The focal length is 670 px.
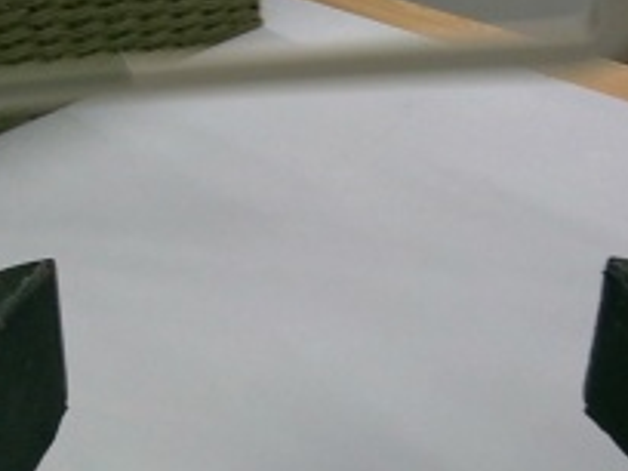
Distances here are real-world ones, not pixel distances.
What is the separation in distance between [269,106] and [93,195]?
0.452ft

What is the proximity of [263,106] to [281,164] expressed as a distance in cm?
7.3

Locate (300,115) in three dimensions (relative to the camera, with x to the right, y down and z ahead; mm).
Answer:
(-10, -78, 440)

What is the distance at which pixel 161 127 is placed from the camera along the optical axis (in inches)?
16.91

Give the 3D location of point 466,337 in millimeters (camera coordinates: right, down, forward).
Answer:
(65, 44, 291)

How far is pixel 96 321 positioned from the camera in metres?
0.298

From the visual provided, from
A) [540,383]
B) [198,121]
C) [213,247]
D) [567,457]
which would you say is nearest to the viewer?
[567,457]

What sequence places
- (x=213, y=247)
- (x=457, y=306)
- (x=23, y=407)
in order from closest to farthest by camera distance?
(x=23, y=407), (x=457, y=306), (x=213, y=247)

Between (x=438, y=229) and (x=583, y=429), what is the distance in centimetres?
12.5

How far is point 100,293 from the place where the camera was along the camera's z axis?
31.1 centimetres

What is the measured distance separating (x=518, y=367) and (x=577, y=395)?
24mm

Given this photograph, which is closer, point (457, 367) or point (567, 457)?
point (567, 457)

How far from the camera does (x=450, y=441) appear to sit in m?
0.250

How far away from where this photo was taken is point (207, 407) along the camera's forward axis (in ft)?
0.860

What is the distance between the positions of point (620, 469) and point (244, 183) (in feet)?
0.762

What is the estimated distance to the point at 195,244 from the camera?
339 millimetres

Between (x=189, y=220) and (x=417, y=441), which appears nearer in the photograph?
(x=417, y=441)

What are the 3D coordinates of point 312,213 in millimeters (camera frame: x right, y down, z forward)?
(-1, -11, 359)

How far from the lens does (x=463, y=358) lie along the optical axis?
0.924 ft

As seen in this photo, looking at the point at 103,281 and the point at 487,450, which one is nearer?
the point at 487,450

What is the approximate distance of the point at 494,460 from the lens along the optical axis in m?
0.244

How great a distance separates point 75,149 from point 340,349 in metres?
0.229

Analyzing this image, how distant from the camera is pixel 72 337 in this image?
29.1cm
